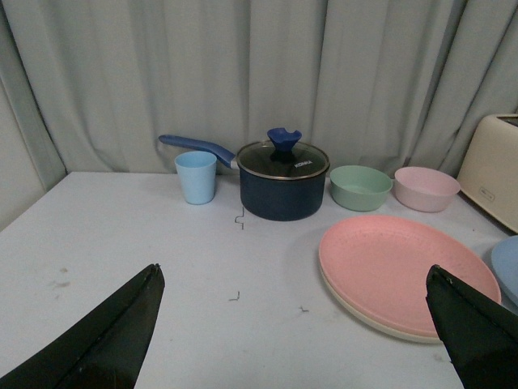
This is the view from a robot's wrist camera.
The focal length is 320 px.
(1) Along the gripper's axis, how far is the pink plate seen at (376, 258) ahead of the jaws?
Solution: roughly 0.289 metres
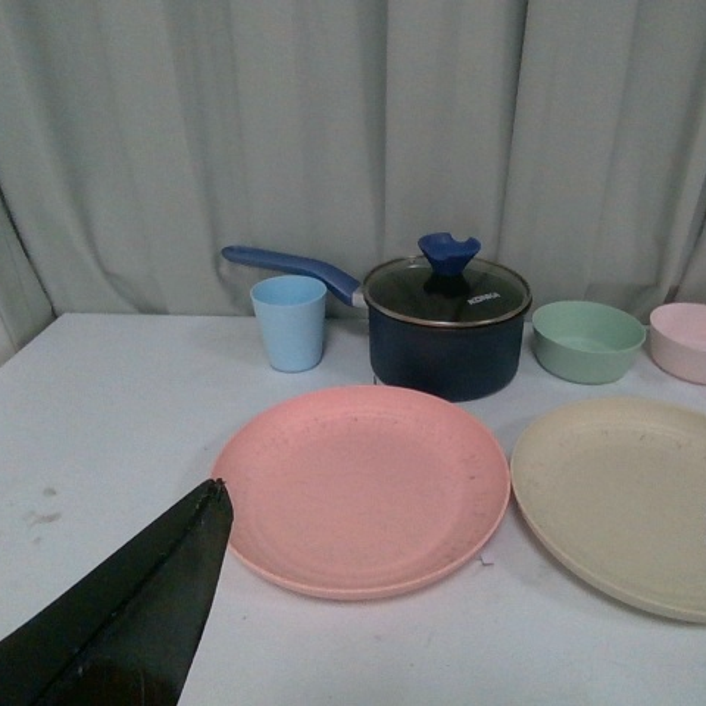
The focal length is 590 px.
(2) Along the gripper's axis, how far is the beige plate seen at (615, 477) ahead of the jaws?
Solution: roughly 0.285 metres
